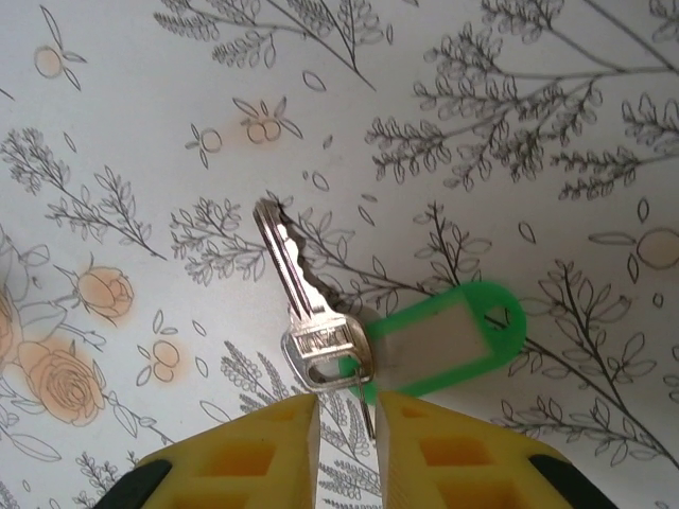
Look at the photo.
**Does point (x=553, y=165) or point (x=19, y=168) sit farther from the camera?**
point (x=19, y=168)

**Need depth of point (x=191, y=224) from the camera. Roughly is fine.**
0.11 m

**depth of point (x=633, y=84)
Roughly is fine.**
0.08 m

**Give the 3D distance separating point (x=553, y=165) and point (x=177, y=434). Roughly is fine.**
0.13 m

